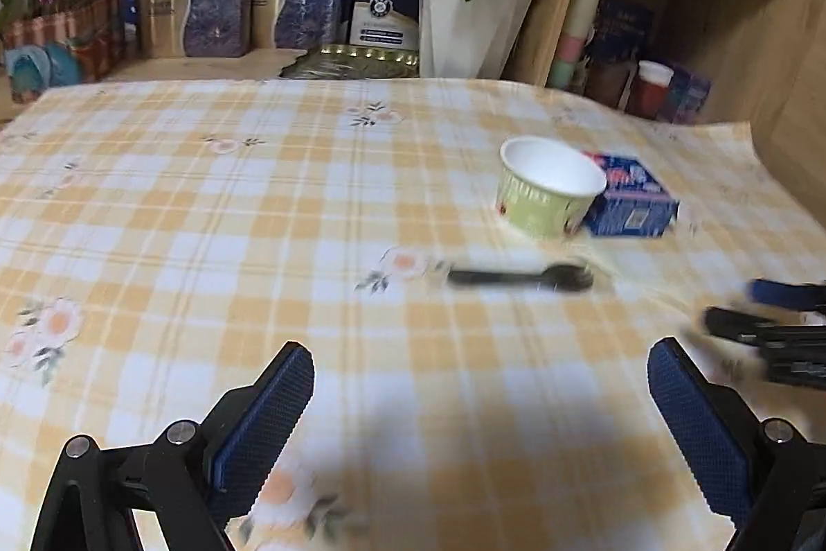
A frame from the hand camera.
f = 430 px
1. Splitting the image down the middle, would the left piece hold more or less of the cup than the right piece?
Less.
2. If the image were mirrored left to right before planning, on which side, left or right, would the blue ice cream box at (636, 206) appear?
Left.
